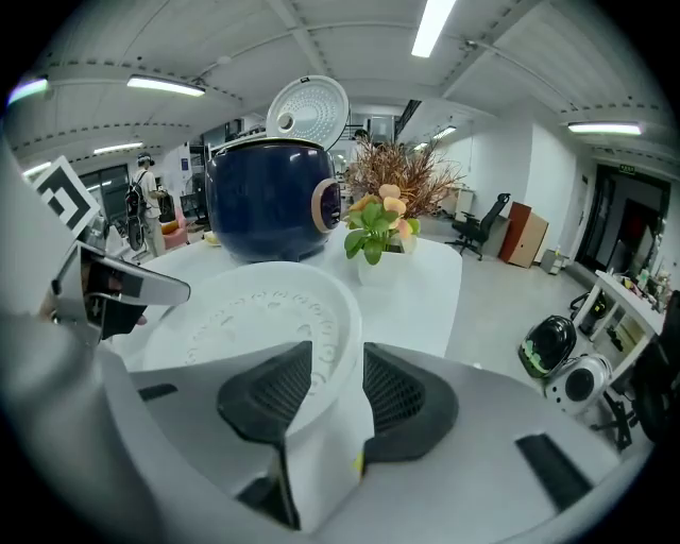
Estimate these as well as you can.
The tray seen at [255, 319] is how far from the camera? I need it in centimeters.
~18.3 centimetres
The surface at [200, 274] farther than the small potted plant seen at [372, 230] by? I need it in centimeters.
~7.9 centimetres
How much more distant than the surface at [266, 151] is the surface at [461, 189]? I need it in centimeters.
~276.0 centimetres
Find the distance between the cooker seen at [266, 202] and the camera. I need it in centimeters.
~21.6 centimetres
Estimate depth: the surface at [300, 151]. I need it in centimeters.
~21.1 centimetres
